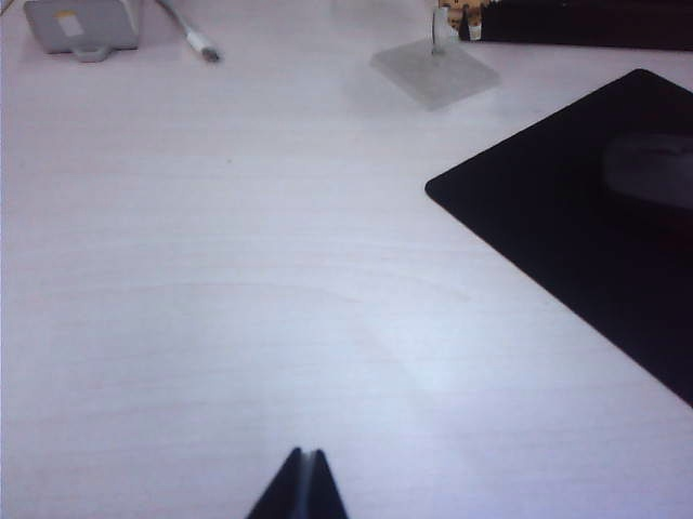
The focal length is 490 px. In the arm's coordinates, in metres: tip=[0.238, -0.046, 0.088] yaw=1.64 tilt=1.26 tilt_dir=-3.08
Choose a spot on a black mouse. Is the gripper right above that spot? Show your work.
Black mouse: pixel (649, 173)
Spot straight below the gripper: below the picture
Offset right in the picture ≈ 0.149 m
Offset up in the picture ≈ 0.156 m
Picture right, in the arm's axes = (cos(yaw), sin(yaw)) = (cos(1.64), sin(1.64)) = (-0.069, 0.998)
Picture up, in the arm's axes = (-sin(yaw), cos(yaw)) = (-0.998, -0.069)
Move = offset right * picture right + offset up * picture up = 0.149 * (-0.069, 0.998) + 0.156 * (-0.998, -0.069) = (-0.166, 0.138) m
Goal = tip + move = (0.238, -0.046) + (-0.166, 0.138) = (0.072, 0.092) m
Distance to move = sqrt((-0.166)^2 + 0.138^2) = 0.216 m
Lined up (within 0.02 m)? 0.216 >= 0.02, so no
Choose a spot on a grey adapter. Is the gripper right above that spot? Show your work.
Grey adapter: pixel (82, 24)
Spot straight below the gripper: below the picture
Offset right in the picture ≈ -0.155 m
Offset up in the picture ≈ 0.263 m
Picture right, in the arm's axes = (cos(yaw), sin(yaw)) = (cos(1.64), sin(1.64)) = (-0.069, 0.998)
Picture up, in the arm's axes = (-sin(yaw), cos(yaw)) = (-0.998, -0.069)
Move = offset right * picture right + offset up * picture up = -0.155 * (-0.069, 0.998) + 0.263 * (-0.998, -0.069) = (-0.252, -0.173) m
Goal = tip + move = (0.238, -0.046) + (-0.252, -0.173) = (-0.014, -0.219) m
Distance to move = sqrt((-0.252)^2 + (-0.173)^2) = 0.306 m
Lined up (within 0.02 m)? 0.306 >= 0.02, so no
